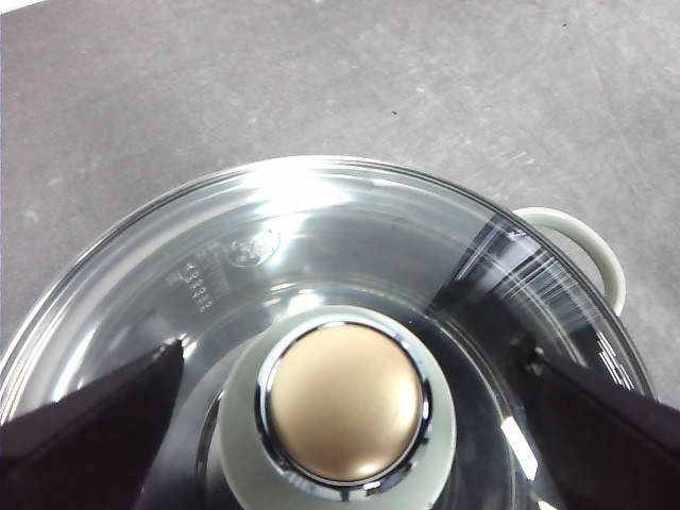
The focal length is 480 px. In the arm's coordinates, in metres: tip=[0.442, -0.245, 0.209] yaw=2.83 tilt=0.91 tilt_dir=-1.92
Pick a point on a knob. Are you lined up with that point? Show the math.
Knob: pixel (343, 404)
Spot straight below the gripper: (347, 353)
Offset right in the image ≈ -0.002 m
Offset up in the image ≈ -0.014 m
Image right, in the arm's axes = (cos(yaw), sin(yaw)) = (cos(2.83), sin(2.83)) = (-0.952, 0.307)
Image up, in the arm's axes = (-sin(yaw), cos(yaw)) = (-0.307, -0.952)
Move = offset right * image right + offset up * image up = -0.002 * (-0.952, 0.307) + (-0.014) * (-0.307, -0.952) = (0.006, 0.013) m
Target = tip + move = (0.442, -0.245) + (0.006, 0.013) = (0.448, -0.232) m
Length of the move = sqrt(0.006^2 + 0.013^2) = 0.014 m
Lined up (within 0.02 m)? 0.014 < 0.02, so yes
